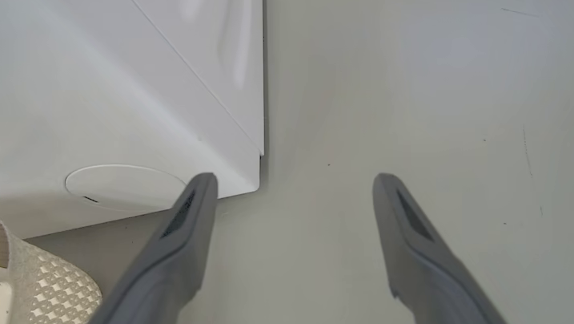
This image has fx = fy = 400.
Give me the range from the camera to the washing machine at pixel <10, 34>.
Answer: 0.192 metres
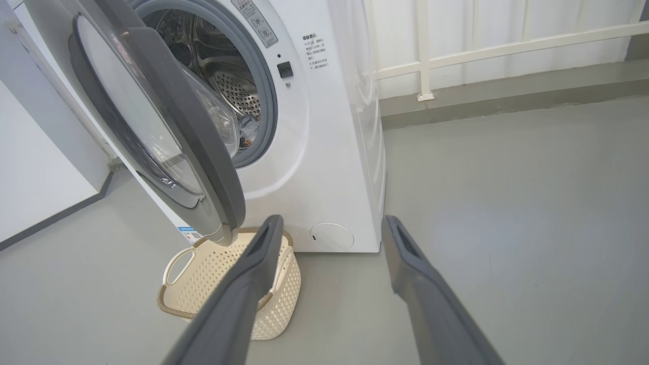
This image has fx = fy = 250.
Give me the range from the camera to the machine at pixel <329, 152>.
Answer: 0.461 metres
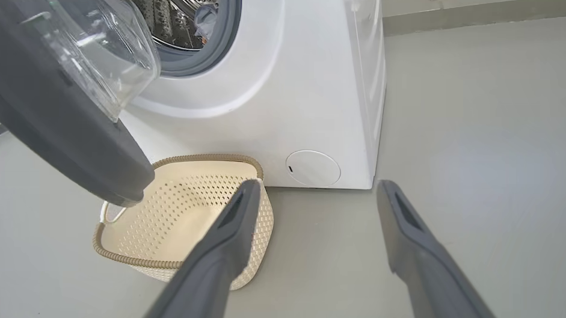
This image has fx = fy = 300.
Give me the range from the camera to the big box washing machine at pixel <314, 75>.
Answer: 0.414 metres
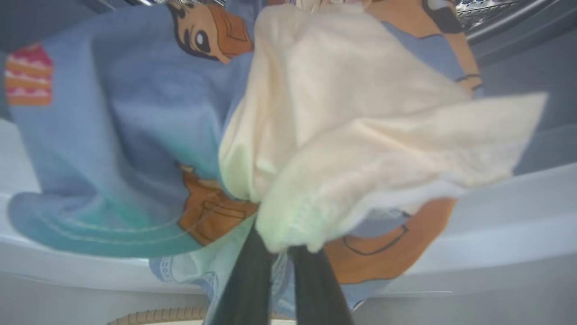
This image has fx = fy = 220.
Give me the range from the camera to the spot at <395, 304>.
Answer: 0.321 metres
